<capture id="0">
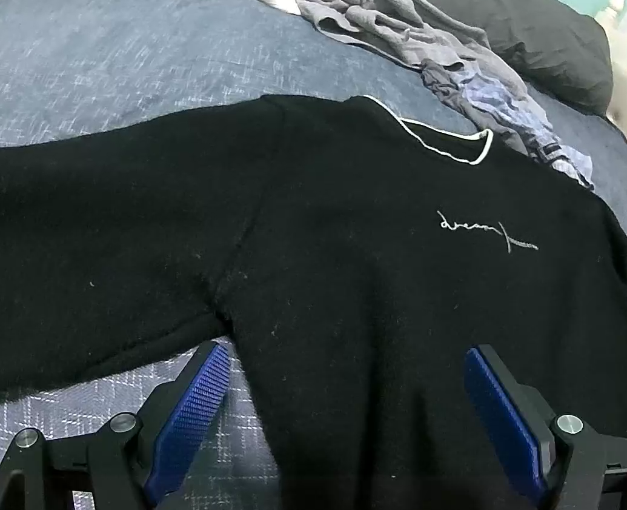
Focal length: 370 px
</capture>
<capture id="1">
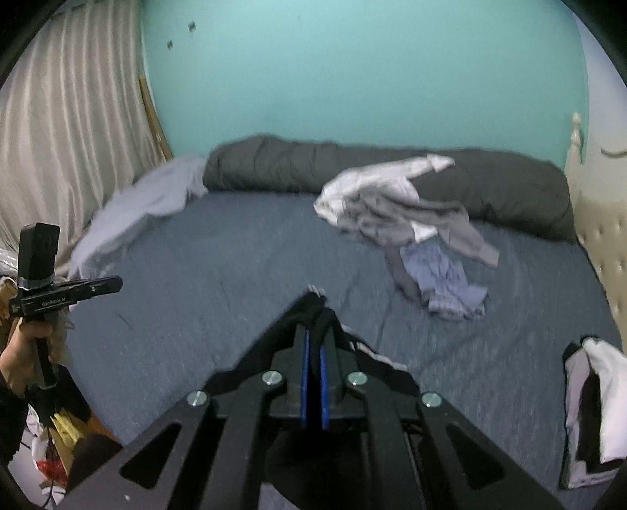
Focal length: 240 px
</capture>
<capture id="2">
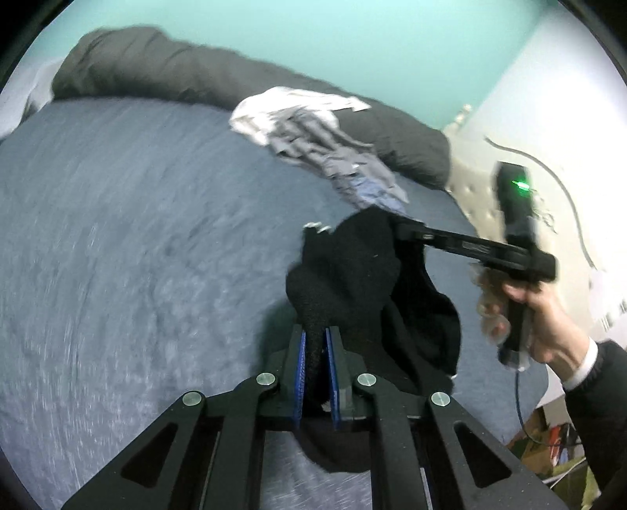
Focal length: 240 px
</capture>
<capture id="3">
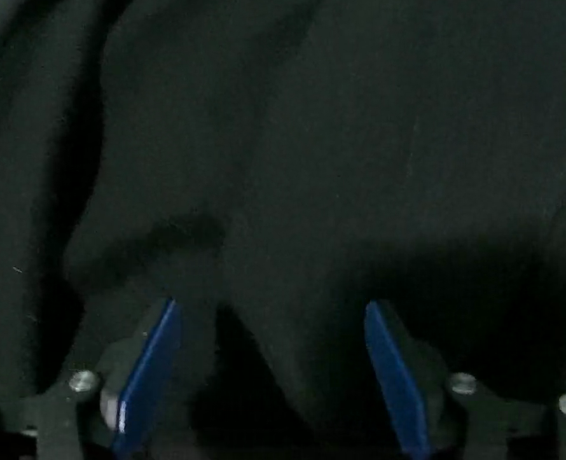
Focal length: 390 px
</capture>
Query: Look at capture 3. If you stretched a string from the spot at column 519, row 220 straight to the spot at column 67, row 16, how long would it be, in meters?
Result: 0.240
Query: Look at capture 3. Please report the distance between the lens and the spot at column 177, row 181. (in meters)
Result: 0.154
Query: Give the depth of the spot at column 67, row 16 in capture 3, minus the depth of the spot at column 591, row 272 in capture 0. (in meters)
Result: -0.134
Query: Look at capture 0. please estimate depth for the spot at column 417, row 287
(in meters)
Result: 0.214
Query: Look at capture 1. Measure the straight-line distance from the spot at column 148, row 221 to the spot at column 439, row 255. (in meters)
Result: 1.251
